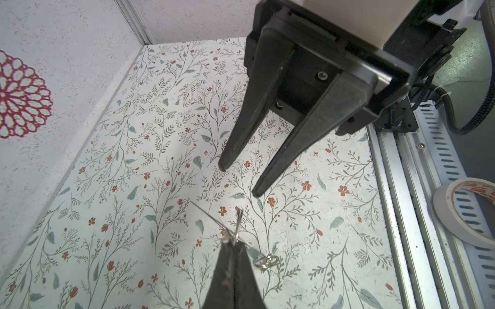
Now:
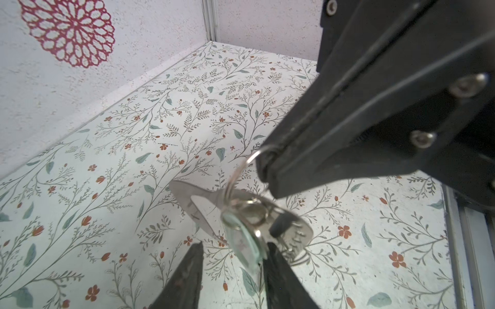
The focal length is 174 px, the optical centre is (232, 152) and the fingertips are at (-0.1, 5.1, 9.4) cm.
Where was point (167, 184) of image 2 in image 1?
[164, 207]
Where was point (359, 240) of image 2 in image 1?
[317, 187]
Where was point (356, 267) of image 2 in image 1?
[319, 207]
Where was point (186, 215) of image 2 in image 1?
[190, 225]
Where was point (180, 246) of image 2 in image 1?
[194, 249]
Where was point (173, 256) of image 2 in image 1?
[192, 259]
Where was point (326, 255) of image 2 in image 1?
[298, 208]
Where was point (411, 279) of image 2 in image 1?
[353, 199]
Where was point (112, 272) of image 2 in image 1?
[151, 291]
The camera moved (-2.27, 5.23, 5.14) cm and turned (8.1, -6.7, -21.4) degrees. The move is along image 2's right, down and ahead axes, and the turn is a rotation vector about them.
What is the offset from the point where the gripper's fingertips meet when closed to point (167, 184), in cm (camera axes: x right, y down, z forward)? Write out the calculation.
Match in image 1: (164, 207)
Lens distortion: small, but non-square pixels can throw off triangulation
Depth ≈ 31.4 cm
Right of the camera ≈ -11.8 cm
Down from the camera ≈ 5.4 cm
From the fingertips = (right, down, depth) - fingertips = (-11.8, 5.4, 31.4) - (-0.1, 5.1, 9.4) = (-11.7, 0.3, 22.0) cm
Between the fingers? no
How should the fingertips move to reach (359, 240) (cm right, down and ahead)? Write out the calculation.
Match in image 1: (317, 187)
Lens distortion: small
With the camera's turn undone = (317, 187) rotated by (-8.1, 6.7, 21.4) degrees = (323, 253)
Parallax in x = 323 - 359 = -36 px
Pixels from centre = 323 - 232 = 91 px
Depth = (focal length * move right - pixels from centre * move ahead) / parallax = (174 * (-2.27) - 91 * 5.14) / (-36) = (-394.98 - 467.74) / (-36) = -862.72 / (-36) = 24.0 cm
Right of the camera ≈ 17.7 cm
Down from the camera ≈ 11.5 cm
From the fingertips = (right, down, depth) - fingertips = (17.7, 11.5, 24.0) - (-0.1, 5.1, 9.4) = (17.8, 6.4, 14.6) cm
Between the fingers? no
